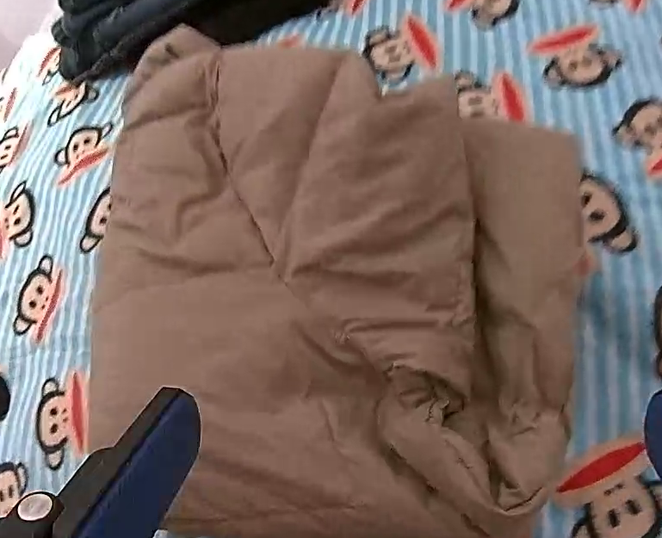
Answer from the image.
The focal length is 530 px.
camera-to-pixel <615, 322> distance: 12 in
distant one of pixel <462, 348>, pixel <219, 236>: pixel <219, 236>
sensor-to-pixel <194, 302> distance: 10 in
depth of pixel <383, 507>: 8 in
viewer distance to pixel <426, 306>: 9 in
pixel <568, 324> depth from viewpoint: 9 in
